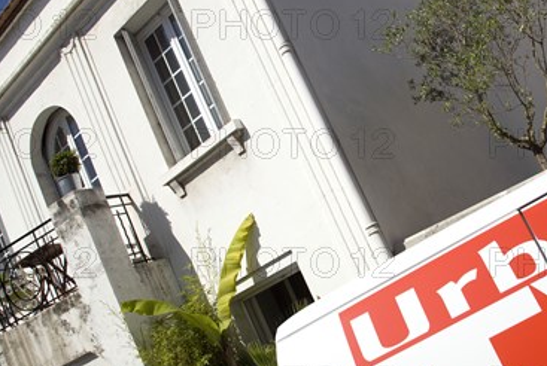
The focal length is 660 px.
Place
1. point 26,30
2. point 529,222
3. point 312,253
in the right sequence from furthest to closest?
point 26,30
point 312,253
point 529,222

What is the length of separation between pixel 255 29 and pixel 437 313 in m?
5.53

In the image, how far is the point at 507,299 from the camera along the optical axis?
117 inches

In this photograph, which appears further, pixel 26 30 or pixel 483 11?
pixel 26 30

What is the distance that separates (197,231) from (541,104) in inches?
327

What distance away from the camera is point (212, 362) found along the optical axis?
26.1ft

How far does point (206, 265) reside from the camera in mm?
8774

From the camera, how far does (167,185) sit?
358 inches

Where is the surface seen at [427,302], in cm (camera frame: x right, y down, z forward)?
(75, 59, 318)

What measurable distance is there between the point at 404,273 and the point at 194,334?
5.15 m

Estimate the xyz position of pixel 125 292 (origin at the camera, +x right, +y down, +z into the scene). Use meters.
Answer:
(-1.85, 1.38, 8.55)

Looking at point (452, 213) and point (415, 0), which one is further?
point (415, 0)

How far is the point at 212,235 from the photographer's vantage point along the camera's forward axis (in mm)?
8706

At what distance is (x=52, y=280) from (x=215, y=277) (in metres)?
2.61

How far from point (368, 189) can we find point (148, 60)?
3938 mm

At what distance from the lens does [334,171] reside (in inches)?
296

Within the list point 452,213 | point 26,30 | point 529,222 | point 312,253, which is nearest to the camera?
point 529,222

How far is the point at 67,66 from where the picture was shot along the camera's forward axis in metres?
10.4

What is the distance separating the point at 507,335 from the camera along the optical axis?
2927mm

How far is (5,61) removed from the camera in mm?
11556

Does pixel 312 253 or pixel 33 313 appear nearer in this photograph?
pixel 312 253

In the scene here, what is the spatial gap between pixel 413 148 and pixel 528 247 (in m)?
6.17

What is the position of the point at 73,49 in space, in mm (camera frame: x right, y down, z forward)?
(-2958, -1988, 10202)
